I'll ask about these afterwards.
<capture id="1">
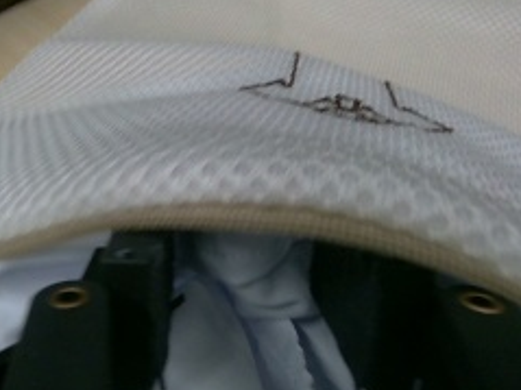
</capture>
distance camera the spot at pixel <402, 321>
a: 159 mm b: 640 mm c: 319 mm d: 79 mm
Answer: d
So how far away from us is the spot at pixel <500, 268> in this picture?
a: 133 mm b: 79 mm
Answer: b
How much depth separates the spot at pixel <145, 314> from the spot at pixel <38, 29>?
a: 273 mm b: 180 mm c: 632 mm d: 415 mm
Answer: b
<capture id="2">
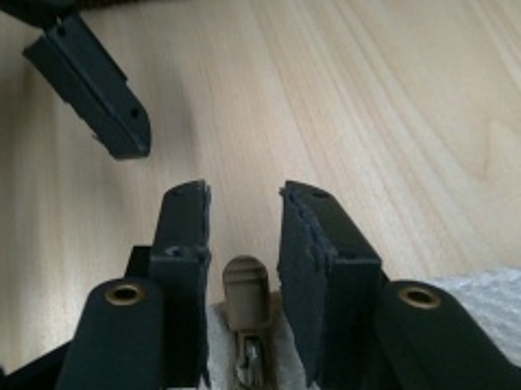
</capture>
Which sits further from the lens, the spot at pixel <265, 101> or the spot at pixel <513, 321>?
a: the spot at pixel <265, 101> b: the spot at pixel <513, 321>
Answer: a
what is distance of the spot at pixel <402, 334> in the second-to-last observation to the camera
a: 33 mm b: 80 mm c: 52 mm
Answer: b
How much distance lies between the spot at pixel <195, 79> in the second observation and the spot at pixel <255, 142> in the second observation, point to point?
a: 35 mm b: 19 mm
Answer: a
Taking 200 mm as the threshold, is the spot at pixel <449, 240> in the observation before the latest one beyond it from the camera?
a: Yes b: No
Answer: b
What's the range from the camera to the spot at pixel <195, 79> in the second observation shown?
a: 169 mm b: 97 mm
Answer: a
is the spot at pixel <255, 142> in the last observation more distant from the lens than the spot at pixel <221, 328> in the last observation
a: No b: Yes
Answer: b
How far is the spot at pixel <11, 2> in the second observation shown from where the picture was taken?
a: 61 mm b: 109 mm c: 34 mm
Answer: b
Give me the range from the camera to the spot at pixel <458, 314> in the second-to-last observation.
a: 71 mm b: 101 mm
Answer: a
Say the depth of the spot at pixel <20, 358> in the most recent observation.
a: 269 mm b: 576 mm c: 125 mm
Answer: c
